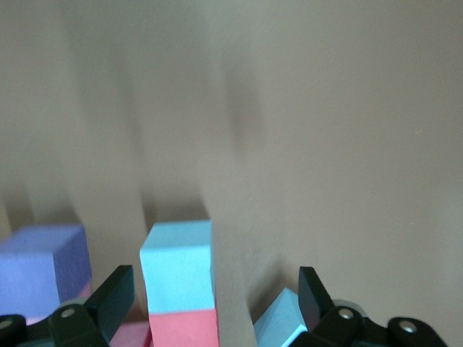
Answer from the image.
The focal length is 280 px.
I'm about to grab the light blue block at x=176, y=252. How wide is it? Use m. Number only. 0.054
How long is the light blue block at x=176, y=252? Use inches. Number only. 3.2
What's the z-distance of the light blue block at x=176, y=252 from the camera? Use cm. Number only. 21.6
